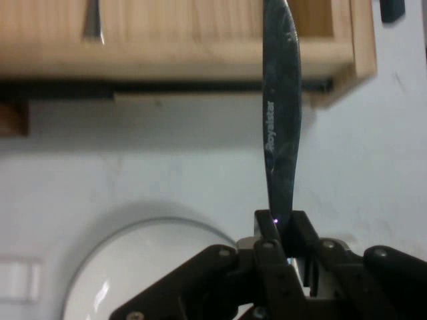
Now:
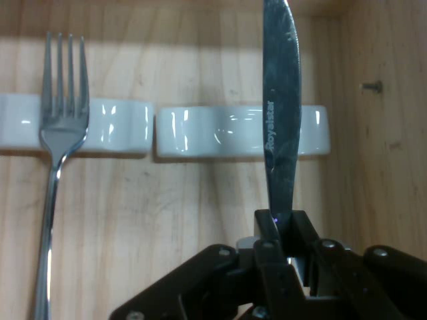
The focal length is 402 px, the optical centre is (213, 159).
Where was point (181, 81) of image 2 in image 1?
out of view
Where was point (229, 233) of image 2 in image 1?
out of view
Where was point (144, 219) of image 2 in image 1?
out of view
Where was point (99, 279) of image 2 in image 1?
out of view
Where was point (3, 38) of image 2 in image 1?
out of view
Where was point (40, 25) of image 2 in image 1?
out of view
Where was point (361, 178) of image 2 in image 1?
out of view
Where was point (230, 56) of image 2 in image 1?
out of view
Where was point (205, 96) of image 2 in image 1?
out of view
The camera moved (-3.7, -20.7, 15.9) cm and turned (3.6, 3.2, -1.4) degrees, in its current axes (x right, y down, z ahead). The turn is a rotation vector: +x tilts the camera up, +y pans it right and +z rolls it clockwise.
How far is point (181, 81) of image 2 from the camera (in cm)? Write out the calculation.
Same point in image 1: out of view, so can't triangulate
Estimated depth ≈ 27.1 cm
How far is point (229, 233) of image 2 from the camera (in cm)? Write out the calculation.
Same point in image 1: out of view, so can't triangulate
Estimated depth ≈ 25.7 cm
